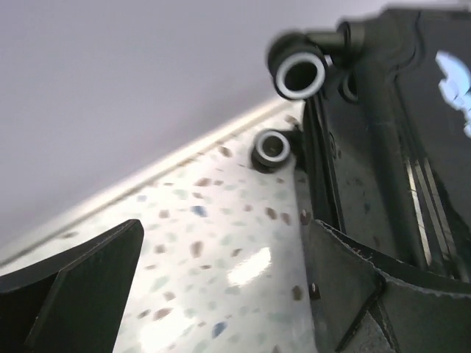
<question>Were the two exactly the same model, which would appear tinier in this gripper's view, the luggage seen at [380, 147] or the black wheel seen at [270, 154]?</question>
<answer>the black wheel</answer>
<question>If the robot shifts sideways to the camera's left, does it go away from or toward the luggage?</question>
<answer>away from</answer>
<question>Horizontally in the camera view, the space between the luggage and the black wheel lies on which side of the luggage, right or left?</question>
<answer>left</answer>
